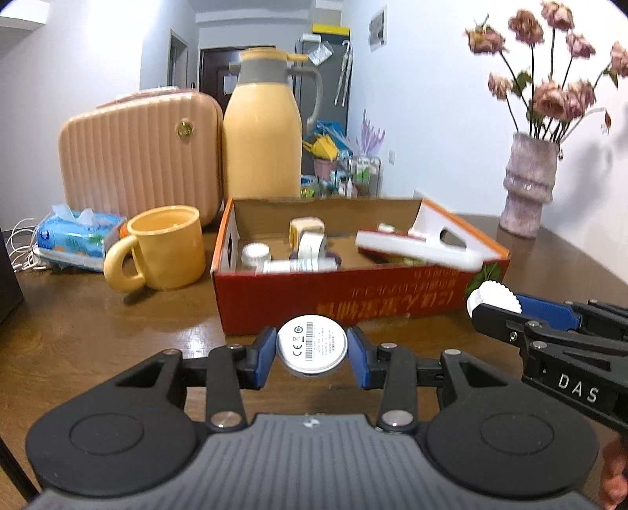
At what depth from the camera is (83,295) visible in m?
0.294

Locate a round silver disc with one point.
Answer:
(312, 345)

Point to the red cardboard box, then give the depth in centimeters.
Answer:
(353,294), 26.2 centimeters

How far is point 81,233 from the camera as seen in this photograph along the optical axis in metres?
0.315

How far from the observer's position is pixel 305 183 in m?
2.822

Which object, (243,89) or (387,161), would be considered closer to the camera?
(243,89)

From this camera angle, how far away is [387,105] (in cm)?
179.2

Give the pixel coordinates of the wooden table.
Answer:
(98, 326)

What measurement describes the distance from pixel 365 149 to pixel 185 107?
2.149 metres

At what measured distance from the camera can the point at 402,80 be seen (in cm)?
152.8

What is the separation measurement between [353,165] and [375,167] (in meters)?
0.169

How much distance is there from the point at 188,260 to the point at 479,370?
321 millimetres

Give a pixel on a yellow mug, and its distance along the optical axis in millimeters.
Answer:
(164, 247), 299 millimeters

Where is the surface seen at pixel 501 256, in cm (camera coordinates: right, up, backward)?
(22.8, 0.6, -30.3)

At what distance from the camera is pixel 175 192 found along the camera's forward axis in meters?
0.427

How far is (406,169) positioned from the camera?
5.394 feet

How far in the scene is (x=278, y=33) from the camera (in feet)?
11.371

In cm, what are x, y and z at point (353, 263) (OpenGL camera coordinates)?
(5.6, -0.2, -40.4)

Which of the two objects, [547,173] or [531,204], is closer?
[547,173]

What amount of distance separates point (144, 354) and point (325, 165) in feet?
8.299

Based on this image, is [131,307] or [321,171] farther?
[321,171]

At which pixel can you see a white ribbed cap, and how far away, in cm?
(494, 297), 16.5 cm
